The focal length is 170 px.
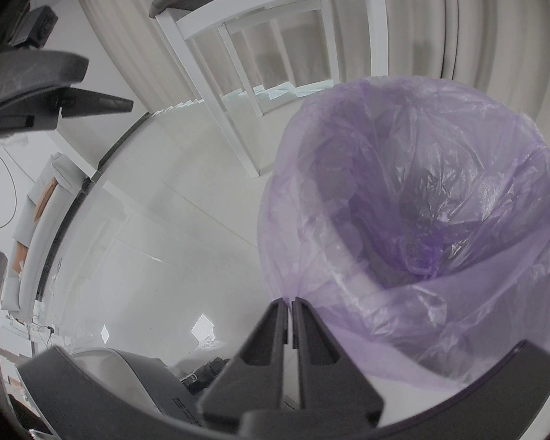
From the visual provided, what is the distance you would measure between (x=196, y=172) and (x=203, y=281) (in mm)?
414

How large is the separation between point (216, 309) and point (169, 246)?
0.815 feet

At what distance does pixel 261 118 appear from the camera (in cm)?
65.0

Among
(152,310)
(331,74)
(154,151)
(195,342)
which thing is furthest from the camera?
(154,151)

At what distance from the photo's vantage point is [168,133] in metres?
1.038

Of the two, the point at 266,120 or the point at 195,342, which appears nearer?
the point at 195,342

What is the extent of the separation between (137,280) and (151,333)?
17.9 centimetres

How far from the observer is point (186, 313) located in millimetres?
331

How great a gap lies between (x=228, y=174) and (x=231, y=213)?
6.09 inches

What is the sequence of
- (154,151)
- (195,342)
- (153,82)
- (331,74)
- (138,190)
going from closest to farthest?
(195,342), (331,74), (138,190), (154,151), (153,82)

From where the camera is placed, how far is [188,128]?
0.912 metres

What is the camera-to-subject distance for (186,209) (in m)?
0.502

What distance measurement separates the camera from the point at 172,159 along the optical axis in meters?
0.753

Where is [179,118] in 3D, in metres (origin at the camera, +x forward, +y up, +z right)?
(1.164, 0.815, -0.796)

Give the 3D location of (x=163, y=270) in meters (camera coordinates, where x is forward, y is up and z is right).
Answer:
(0.413, -0.140, -0.307)

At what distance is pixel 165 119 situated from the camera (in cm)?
141.6

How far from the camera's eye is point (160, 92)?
4.709 feet

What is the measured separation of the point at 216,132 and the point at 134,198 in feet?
1.723

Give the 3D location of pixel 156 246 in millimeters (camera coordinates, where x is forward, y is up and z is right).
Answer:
(472, -85, -370)

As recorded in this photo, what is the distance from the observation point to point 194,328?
1.016 feet

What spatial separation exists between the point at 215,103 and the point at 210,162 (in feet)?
1.085

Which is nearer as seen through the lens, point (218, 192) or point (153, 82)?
point (218, 192)
